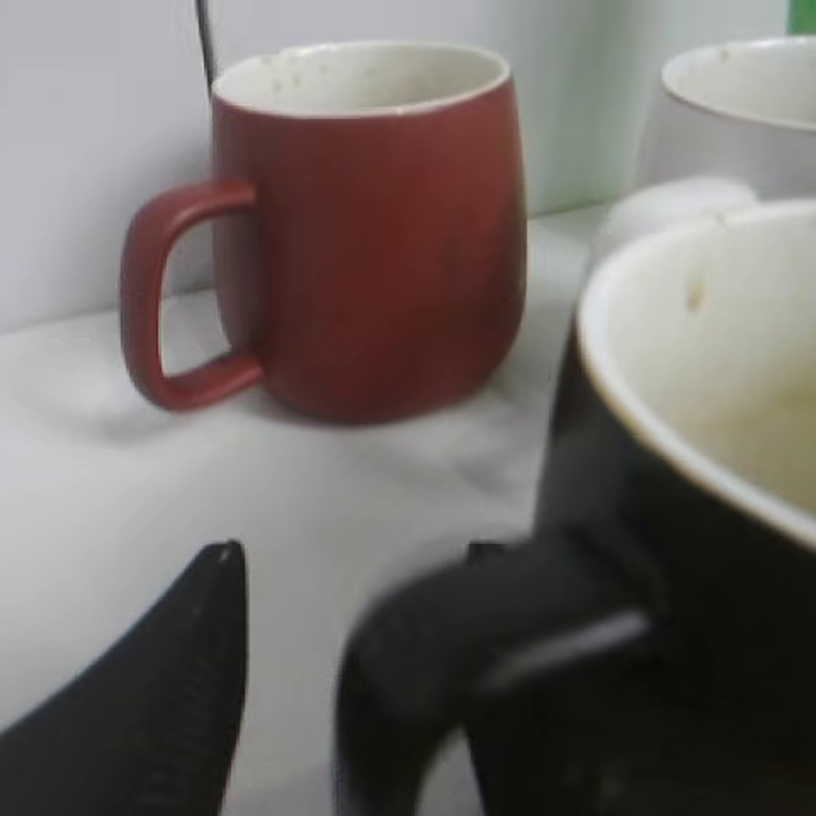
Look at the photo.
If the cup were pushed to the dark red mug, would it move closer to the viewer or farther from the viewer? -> Farther.
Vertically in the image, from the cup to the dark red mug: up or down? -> Up.
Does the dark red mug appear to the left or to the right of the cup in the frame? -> Left.
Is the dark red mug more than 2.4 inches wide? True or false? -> True.
